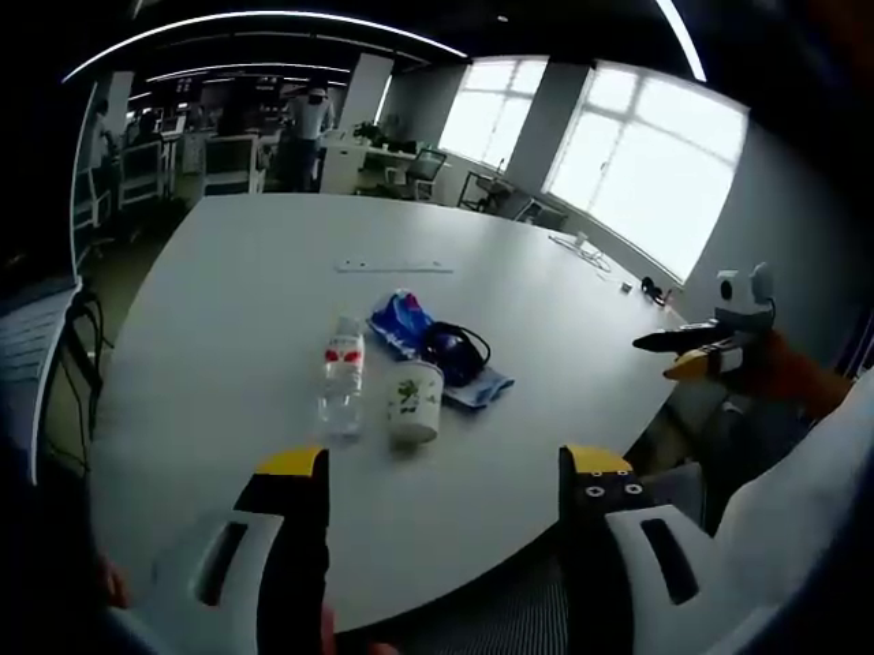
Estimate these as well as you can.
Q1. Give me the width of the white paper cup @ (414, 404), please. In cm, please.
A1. 6

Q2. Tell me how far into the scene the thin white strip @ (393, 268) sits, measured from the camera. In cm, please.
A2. 64

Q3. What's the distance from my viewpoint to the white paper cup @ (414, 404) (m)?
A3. 0.30

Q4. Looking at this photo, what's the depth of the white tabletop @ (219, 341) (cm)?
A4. 32

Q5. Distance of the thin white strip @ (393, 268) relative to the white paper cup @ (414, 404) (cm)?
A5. 41

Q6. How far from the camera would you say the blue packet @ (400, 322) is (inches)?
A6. 17

